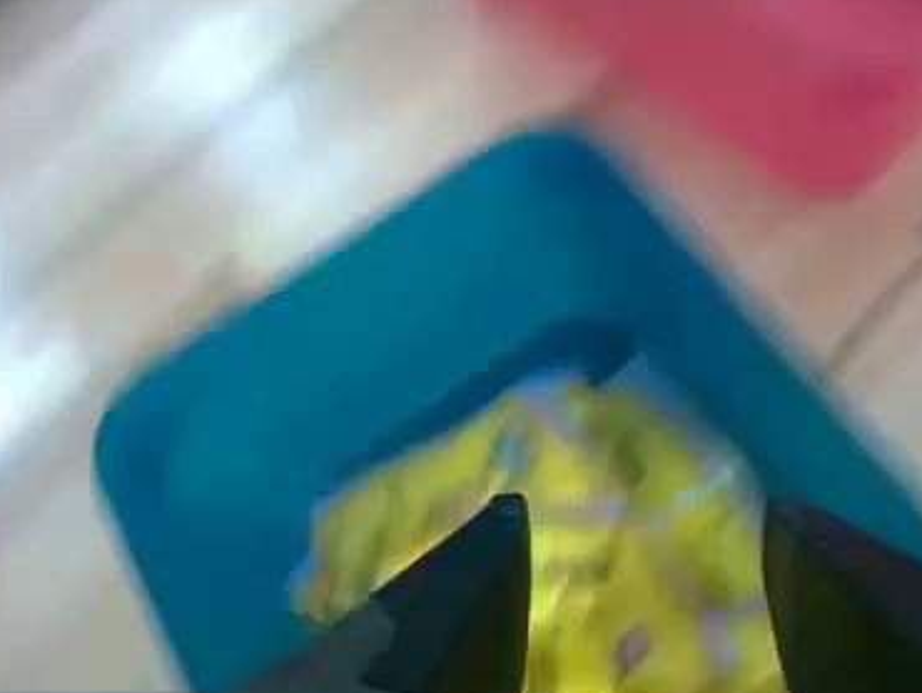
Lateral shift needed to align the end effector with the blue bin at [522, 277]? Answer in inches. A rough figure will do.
left 1 inch

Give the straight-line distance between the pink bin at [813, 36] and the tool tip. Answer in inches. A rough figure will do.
8 inches

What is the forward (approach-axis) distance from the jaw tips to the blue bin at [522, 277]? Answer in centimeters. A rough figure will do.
11 centimeters

